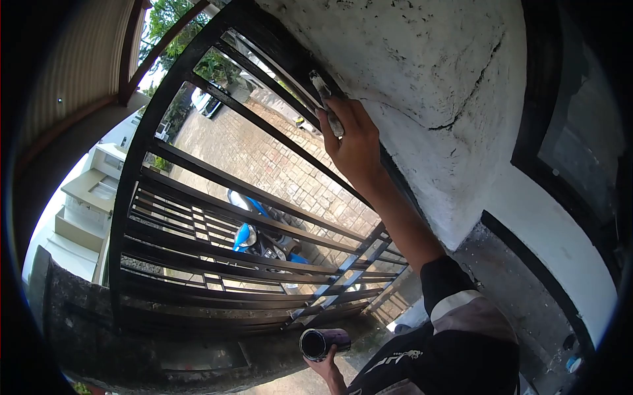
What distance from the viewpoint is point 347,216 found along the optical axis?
244.6 centimetres

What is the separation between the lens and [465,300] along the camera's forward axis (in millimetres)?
199

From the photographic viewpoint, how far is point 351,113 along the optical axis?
239 millimetres

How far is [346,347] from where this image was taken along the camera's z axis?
49.8 cm

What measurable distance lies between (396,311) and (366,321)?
1.072 ft

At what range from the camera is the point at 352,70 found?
274 mm

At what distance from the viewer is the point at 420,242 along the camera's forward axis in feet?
1.041

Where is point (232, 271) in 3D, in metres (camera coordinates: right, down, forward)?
(-0.934, 0.731, 1.894)

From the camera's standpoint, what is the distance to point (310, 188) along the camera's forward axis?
2.929 meters

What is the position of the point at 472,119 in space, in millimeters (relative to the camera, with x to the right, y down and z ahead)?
(261, -143, 257)

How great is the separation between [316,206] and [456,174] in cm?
242.7

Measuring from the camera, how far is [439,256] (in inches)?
12.53

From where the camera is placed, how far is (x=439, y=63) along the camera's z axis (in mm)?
153

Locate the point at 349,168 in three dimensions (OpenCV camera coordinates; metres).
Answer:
(0.038, -0.046, 0.275)
